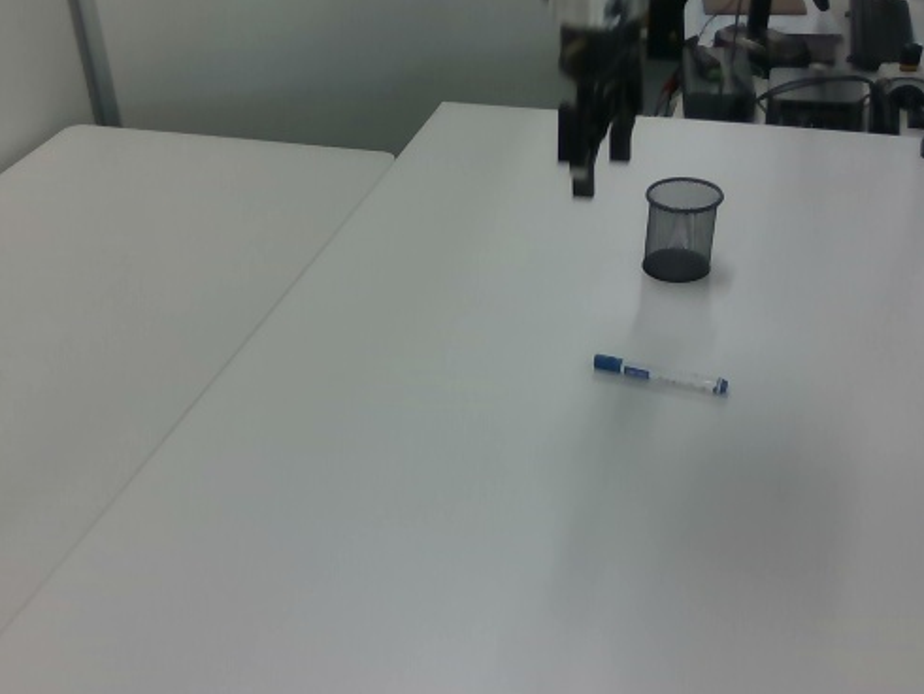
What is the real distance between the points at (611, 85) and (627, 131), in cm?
7.7
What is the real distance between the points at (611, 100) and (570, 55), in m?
0.060
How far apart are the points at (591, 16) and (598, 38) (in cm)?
2.4
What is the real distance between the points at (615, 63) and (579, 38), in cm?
4.0
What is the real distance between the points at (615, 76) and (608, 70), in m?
0.010
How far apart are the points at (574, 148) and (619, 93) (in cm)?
7.0
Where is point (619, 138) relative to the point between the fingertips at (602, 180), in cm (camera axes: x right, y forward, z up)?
2.0, 1.3, 4.5
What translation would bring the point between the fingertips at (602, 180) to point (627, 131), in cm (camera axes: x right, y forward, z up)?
2.6, 0.4, 5.1
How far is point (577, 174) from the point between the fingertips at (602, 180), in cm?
6.1
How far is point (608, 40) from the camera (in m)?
1.056
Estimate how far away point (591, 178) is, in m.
1.123
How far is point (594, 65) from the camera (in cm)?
107.1
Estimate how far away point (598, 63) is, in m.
1.069
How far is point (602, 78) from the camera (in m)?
1.077
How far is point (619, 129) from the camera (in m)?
1.182
